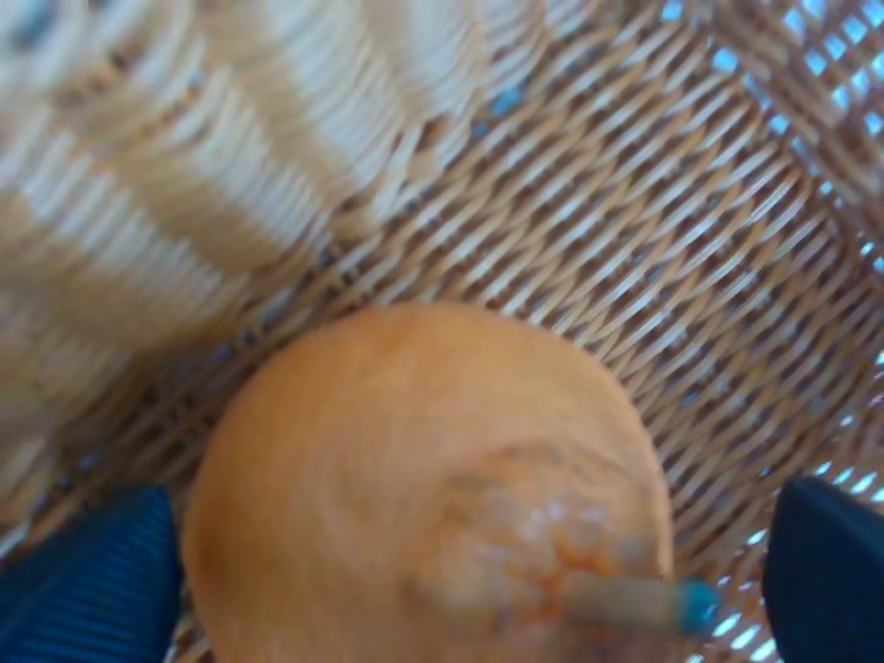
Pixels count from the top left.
Tell me how to nudge the arm so it's aiming right at the basket weave at x=622, y=207. Use mm. Use signs: + is left and down.
(-35, -29)

how far do I still have to push forward to be even with the basket weave at x=622, y=207
Use mm.
80

